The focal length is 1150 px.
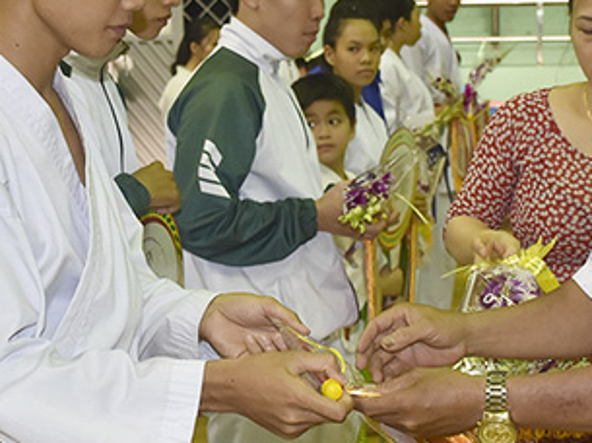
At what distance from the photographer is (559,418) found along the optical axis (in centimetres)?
167

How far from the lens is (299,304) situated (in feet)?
9.55

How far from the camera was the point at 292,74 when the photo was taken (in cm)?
557

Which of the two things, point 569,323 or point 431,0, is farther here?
point 431,0

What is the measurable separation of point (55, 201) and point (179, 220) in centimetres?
117

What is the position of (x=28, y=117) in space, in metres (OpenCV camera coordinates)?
(-0.36, -0.14, 1.59)

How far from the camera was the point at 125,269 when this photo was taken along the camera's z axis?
5.41 ft

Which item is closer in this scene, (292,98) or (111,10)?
(111,10)

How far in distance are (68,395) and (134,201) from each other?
122 cm

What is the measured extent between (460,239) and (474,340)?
559mm

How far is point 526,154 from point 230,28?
0.85 meters

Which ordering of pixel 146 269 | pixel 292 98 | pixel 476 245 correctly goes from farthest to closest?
pixel 292 98 > pixel 476 245 > pixel 146 269

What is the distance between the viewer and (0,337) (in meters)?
1.42

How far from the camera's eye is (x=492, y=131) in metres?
2.67

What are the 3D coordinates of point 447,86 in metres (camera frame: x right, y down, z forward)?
(0.80, -0.71, 6.01)

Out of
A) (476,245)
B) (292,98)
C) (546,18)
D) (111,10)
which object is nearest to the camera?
(111,10)

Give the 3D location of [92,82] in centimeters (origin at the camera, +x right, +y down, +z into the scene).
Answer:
(-51, -35, 290)

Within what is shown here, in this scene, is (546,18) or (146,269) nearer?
(146,269)

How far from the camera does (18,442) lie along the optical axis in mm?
1465

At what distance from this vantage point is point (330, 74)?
4137 millimetres

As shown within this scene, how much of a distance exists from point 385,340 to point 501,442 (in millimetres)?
351

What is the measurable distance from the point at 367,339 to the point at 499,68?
6861 mm

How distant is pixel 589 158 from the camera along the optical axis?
2.54m
